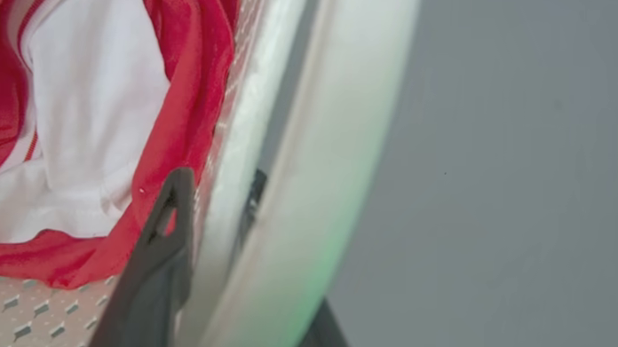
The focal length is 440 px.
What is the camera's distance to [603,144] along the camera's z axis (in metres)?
0.539

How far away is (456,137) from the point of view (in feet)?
1.651

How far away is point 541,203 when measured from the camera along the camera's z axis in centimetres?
50.9

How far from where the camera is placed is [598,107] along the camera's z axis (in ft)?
1.773

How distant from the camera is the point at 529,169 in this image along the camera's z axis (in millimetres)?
517

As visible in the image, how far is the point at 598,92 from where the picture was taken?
54.2cm

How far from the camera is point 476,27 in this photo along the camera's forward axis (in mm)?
511

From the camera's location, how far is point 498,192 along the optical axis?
505 millimetres

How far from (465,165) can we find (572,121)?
0.427 feet

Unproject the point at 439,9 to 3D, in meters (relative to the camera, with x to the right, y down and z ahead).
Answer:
(0.137, -0.177, 0.502)

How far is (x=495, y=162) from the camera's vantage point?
51.1cm

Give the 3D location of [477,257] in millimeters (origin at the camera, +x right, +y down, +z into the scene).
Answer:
(159, 82, 473)

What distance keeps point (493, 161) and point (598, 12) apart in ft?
0.684

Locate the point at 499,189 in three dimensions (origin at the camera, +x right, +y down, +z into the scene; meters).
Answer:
(0.192, 0.016, 0.506)
